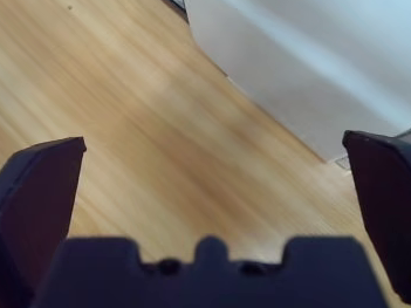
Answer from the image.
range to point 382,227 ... 10 cm
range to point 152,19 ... 35 cm
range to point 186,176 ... 33 cm
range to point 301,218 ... 31 cm
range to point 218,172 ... 32 cm
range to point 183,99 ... 34 cm
